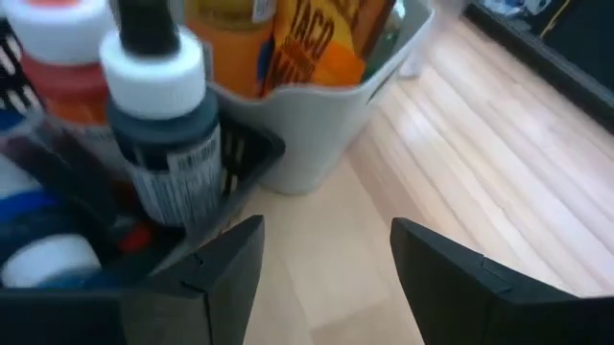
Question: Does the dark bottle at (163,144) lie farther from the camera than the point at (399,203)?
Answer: no

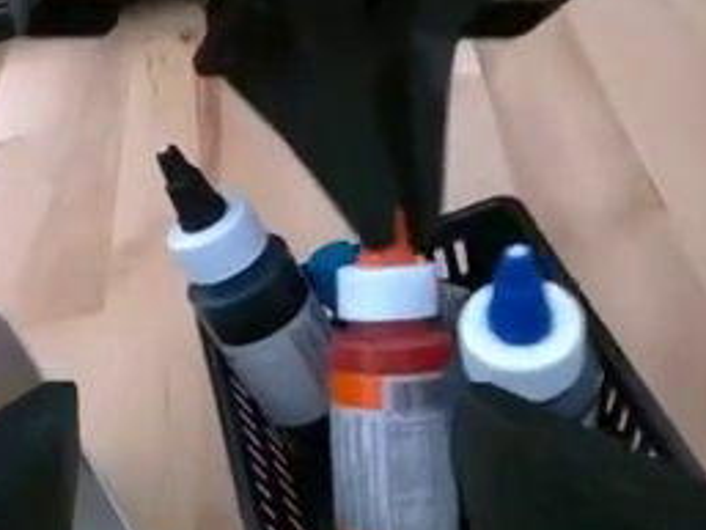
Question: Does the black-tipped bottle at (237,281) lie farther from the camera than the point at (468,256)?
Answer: no

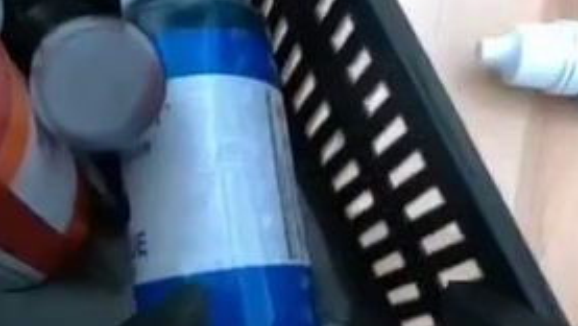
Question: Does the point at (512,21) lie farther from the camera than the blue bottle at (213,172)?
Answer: yes

